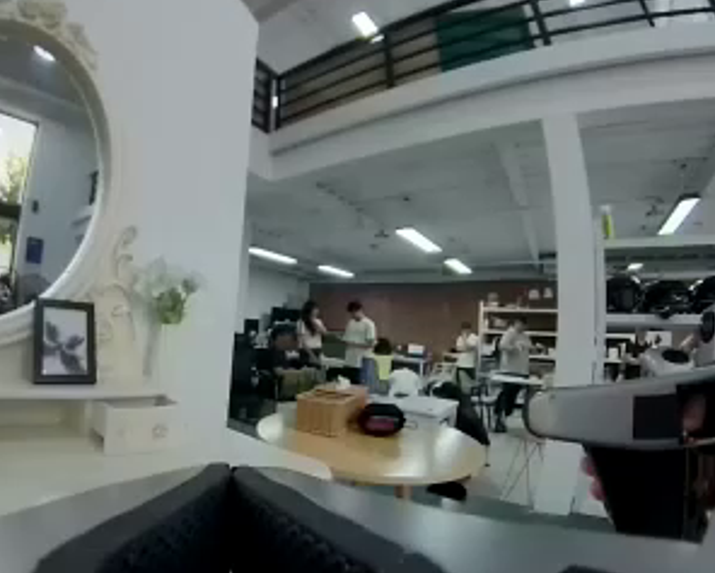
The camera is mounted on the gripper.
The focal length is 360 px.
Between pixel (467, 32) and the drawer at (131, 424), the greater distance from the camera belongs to pixel (467, 32).
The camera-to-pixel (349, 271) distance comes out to 570 centimeters.
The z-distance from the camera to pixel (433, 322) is 643 centimeters.
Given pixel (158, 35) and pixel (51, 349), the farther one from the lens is pixel (158, 35).
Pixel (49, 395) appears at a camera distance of 40 centimeters.
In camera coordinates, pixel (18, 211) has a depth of 45 centimeters.
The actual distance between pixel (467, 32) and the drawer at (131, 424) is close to 384 centimeters.
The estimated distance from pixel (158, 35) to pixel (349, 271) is 502 centimeters.
